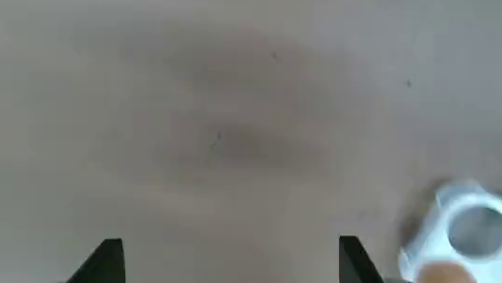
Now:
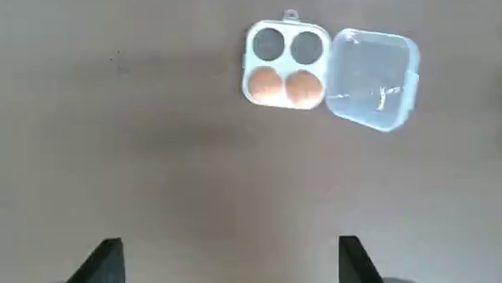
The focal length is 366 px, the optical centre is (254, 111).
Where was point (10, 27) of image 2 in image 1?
[80, 45]
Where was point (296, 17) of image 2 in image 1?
out of view
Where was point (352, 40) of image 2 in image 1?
out of view
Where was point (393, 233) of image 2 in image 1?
out of view
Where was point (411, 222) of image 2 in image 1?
out of view
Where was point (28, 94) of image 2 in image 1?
[68, 144]
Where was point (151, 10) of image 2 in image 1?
[295, 98]
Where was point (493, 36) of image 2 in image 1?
out of view
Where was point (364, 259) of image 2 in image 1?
on the gripper
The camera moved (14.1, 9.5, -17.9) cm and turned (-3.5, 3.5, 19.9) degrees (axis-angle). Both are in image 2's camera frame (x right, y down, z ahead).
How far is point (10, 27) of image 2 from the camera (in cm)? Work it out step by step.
Same point in image 1: (80, 45)
Lens distortion: small
With the camera's turn undone = (80, 45) rotated by (3.5, -3.5, -19.9) degrees = (34, 90)
Shift in y = 90 - 27 = 63 px
Pixels from centre = 90 - 111 = -21 px
Depth = (focal length * move down - pixels from centre * move ahead) / shift = (366 * 9.5 - (-21) * (-17.9)) / 63 = (3477 - 375.9) / 63 = 3101.1 / 63 = 49.2 cm
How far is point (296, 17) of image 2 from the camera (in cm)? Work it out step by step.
Same point in image 1: out of view, so can't triangulate
Estimated depth: about 44.1 cm
